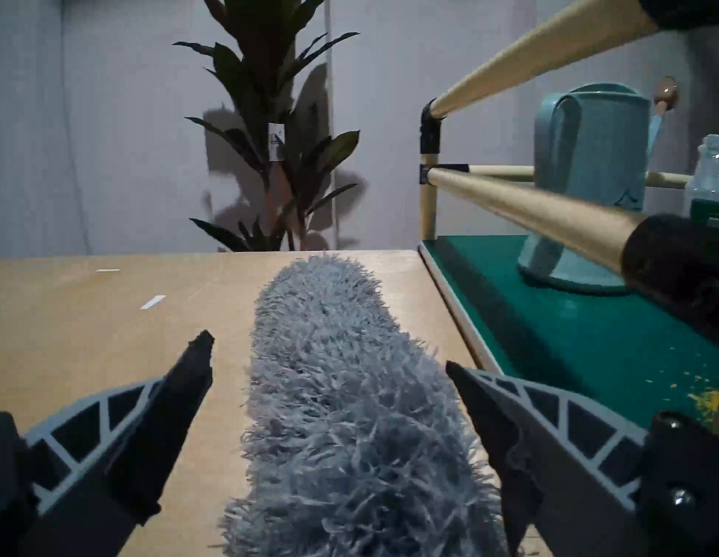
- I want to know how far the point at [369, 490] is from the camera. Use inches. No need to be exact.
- 4 in
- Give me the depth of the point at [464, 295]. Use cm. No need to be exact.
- 37 cm
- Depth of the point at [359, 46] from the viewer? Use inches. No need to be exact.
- 55 in
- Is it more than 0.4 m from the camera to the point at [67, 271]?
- yes
